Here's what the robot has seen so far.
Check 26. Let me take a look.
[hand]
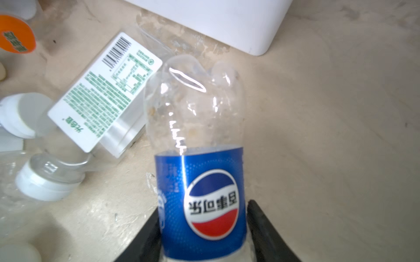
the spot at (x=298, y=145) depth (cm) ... 14.8
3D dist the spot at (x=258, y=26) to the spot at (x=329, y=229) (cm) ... 18.4
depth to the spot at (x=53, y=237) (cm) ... 14.3
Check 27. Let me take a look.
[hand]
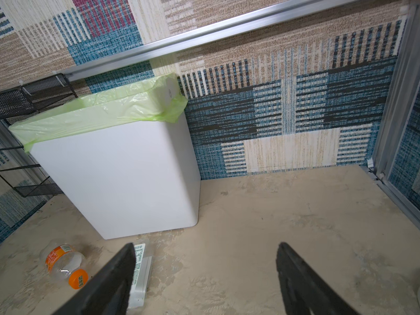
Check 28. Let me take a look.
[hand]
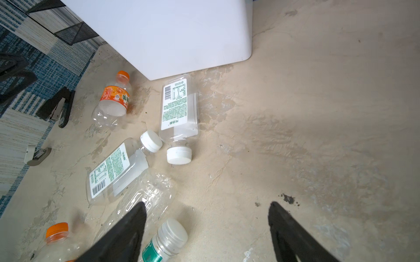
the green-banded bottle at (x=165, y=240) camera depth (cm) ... 19.0
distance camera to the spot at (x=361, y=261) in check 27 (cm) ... 31.3
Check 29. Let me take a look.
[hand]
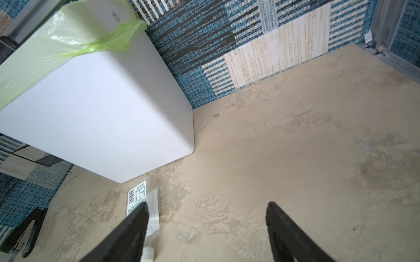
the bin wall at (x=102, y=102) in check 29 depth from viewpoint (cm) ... 24.7
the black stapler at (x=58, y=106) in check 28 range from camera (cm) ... 49.5
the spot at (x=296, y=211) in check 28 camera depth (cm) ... 17.9
